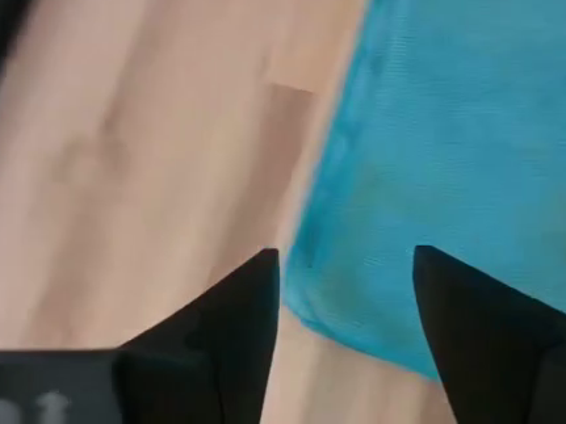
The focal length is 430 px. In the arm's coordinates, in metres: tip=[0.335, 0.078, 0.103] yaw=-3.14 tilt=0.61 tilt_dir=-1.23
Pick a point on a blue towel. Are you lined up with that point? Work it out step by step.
Blue towel: pixel (524, 150)
Going straight down, the gripper lands at: (375, 277)
Error right in the picture ~ 0.074 m
Error up in the picture ~ 0.059 m
Picture right, in the arm's axes = (cos(yaw), sin(yaw)) = (cos(-3.14), sin(-3.14)) = (-1.000, -0.002)
Picture up, in the arm's axes = (-sin(yaw), cos(yaw)) = (0.002, -1.000)
Move = error right * picture right + error up * picture up = 0.074 * (-1.000, -0.002) + 0.059 * (0.002, -1.000) = (-0.074, -0.059) m
New position = tip + move = (0.335, 0.078) + (-0.074, -0.059) = (0.261, 0.019) m
Distance to move = sqrt((-0.074)**2 + (-0.059)**2) = 0.095 m
Lined up (within 0.02 m)? 0.095 >= 0.02, so no
